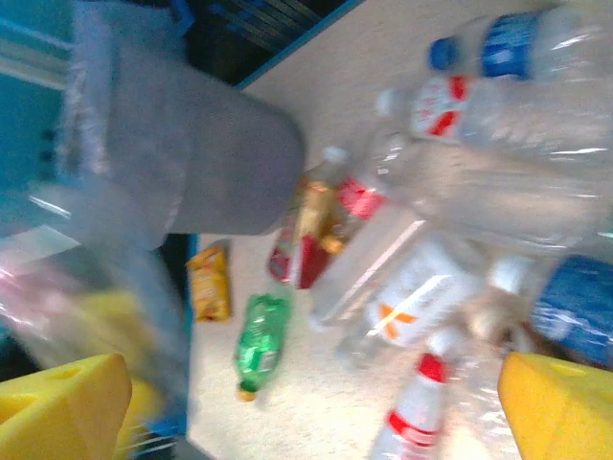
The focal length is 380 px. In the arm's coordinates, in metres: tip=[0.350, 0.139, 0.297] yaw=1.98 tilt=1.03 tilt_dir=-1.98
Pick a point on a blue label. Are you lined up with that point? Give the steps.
Blue label: at (573, 310)
Where the gripper would land, going straight down: (578, 336)
Offset right in the image ≈ 0.000 m
Offset up in the image ≈ 0.015 m
Image right, in the arm's axes = (cos(yaw), sin(yaw)) = (cos(1.98), sin(1.98)) = (-0.398, 0.917)
Image up, in the arm's axes = (-sin(yaw), cos(yaw)) = (-0.917, -0.398)
Move = offset right · image right + offset up · image up = 0.000 · (-0.398, 0.917) + 0.015 · (-0.917, -0.398) = (-0.014, -0.006) m
Target = tip + move = (0.350, 0.139) + (-0.014, -0.006) = (0.336, 0.133) m
Length of the move = √((-0.014)² + (-0.006)²) = 0.015 m
Lined up (within 0.02 m)? 0.015 < 0.02, so yes
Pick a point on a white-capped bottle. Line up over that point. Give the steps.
White-capped bottle: at (412, 428)
Where the gripper would land, going straight down: (578, 336)
Offset right in the image ≈ -0.146 m
Offset up in the image ≈ -0.087 m
Image right, in the arm's axes = (cos(yaw), sin(yaw)) = (cos(1.98), sin(1.98)) = (-0.398, 0.917)
Image up, in the arm's axes = (-sin(yaw), cos(yaw)) = (-0.917, -0.398)
Move = offset right · image right + offset up · image up = -0.146 · (-0.398, 0.917) + (-0.087) · (-0.917, -0.398) = (0.138, -0.099) m
Target = tip + move = (0.350, 0.139) + (0.138, -0.099) = (0.488, 0.040) m
Length of the move = √(0.138² + (-0.099)²) = 0.170 m
Lined up to begin with (within 0.02 m)? 0.170 ≥ 0.02, so no
